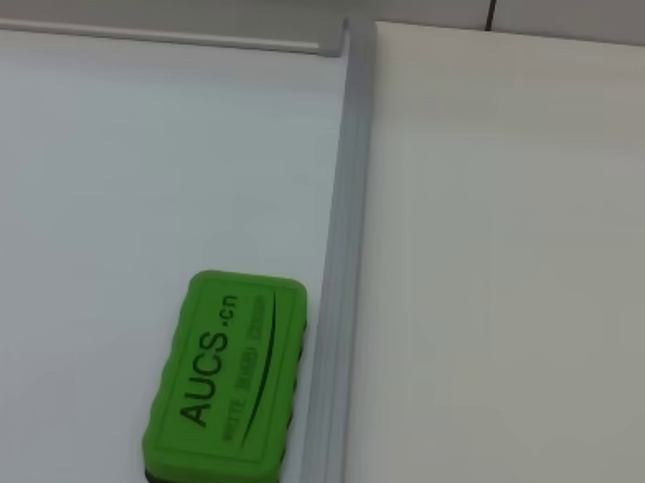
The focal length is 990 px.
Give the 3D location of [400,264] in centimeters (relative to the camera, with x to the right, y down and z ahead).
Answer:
(4.0, 1.2, 51.9)

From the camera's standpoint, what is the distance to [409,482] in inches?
16.96

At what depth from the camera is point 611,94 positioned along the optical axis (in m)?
0.629

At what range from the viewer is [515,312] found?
499 millimetres

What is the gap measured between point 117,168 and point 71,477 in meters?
0.198

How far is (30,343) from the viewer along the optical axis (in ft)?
1.552

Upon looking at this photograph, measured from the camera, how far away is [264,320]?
46.3 cm

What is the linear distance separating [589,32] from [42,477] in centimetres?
45.4

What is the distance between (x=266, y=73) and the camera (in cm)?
62.9

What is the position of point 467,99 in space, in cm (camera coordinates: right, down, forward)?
(9.0, -8.8, 62.1)

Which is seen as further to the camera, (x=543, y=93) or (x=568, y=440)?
(x=543, y=93)

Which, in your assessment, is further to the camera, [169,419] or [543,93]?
[543,93]

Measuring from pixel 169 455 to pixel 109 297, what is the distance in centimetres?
11.3

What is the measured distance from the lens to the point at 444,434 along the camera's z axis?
448mm

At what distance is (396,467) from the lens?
435mm

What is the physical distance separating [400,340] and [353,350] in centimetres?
2.3

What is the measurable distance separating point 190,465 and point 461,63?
0.350 metres

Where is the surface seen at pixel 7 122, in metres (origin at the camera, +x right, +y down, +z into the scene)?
(-0.188, -0.071, 0.586)

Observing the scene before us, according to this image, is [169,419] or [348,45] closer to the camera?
[169,419]

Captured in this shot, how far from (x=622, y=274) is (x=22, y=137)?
34.4 cm

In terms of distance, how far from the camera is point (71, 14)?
2.188ft
